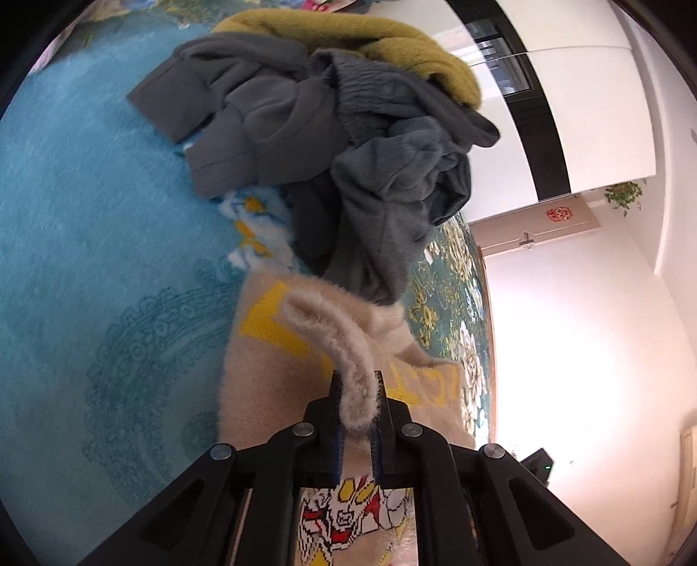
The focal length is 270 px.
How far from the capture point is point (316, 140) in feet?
0.615

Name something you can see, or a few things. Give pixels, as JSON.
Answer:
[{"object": "dark vertical strip", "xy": [536, 109]}, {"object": "olive-yellow fleece", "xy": [384, 39]}, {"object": "blue carpet", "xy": [87, 217]}, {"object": "fuzzy beige sweater", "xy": [270, 374]}]

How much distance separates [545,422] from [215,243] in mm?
2620

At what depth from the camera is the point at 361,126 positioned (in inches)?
8.64

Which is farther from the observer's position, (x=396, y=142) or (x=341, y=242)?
(x=341, y=242)

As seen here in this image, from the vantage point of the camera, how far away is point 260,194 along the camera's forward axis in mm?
239

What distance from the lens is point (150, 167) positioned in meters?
0.144

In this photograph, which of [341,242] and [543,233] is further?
[543,233]

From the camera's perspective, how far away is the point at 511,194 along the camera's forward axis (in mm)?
1518

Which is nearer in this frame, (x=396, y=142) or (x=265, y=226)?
(x=396, y=142)

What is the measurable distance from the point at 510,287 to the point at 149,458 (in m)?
3.111

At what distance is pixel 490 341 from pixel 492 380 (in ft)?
0.671

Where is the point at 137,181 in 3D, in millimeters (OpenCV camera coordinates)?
(-159, -92, 135)

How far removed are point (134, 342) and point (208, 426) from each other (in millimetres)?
74

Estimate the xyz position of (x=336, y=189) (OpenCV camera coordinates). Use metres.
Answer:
(-0.015, -0.109, 0.235)

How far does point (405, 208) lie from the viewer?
0.231 metres

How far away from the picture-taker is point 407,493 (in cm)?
28.4

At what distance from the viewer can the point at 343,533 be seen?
18.9 centimetres
